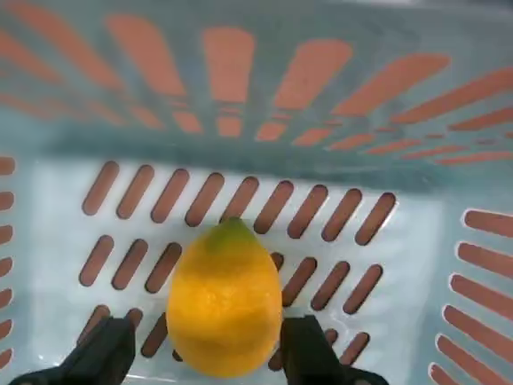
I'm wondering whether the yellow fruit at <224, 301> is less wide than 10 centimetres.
Yep
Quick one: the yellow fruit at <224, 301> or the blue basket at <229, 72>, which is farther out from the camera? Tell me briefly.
The yellow fruit is further away.
